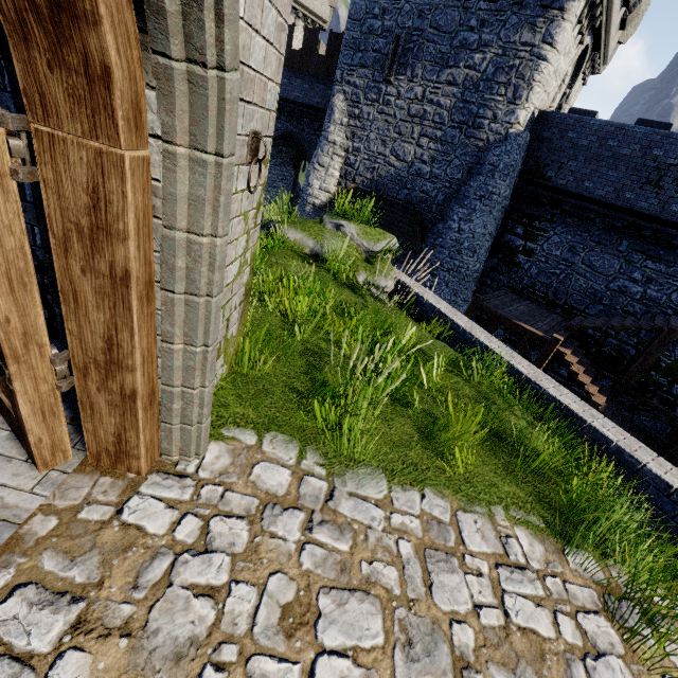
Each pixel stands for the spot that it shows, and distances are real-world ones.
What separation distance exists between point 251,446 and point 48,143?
239cm

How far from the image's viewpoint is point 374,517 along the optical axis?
2746mm

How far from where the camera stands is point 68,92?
4.32 feet

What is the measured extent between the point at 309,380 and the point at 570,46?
58.9 ft

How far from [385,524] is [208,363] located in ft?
6.16

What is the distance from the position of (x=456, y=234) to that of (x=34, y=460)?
16.3 m

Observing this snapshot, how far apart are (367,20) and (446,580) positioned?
21243 millimetres

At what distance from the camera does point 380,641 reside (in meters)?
2.06

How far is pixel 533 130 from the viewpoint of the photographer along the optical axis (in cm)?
1466

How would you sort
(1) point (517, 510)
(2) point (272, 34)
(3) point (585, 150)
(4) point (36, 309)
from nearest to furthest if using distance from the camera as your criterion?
(4) point (36, 309) < (2) point (272, 34) < (1) point (517, 510) < (3) point (585, 150)

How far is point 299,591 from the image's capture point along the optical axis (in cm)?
217

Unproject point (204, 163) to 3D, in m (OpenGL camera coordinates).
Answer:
(-0.63, 0.83, -1.60)

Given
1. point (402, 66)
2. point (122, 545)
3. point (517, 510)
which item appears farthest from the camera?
point (402, 66)

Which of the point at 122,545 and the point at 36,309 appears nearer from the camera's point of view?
the point at 36,309

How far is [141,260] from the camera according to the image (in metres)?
1.73

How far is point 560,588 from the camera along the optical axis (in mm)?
2660

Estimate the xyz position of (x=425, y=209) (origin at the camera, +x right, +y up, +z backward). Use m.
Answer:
(4.25, 6.39, -16.70)

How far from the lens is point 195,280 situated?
6.27ft

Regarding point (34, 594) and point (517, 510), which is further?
point (517, 510)

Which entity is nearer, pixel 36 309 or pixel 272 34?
pixel 36 309

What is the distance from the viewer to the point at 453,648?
84.1 inches

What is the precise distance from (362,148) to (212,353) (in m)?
18.5

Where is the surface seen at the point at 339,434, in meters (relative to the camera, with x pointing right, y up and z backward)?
(0.01, -0.96, -3.38)
